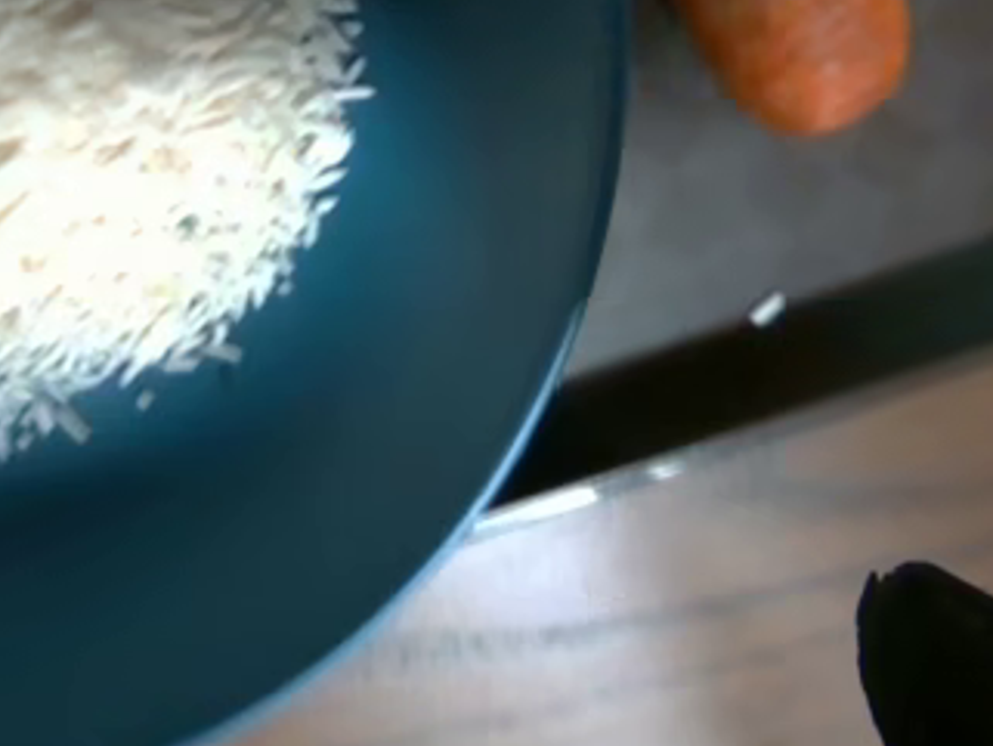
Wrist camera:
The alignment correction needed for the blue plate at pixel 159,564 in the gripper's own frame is 37 mm to the left and 40 mm down.
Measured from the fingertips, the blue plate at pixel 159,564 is 75 mm away.
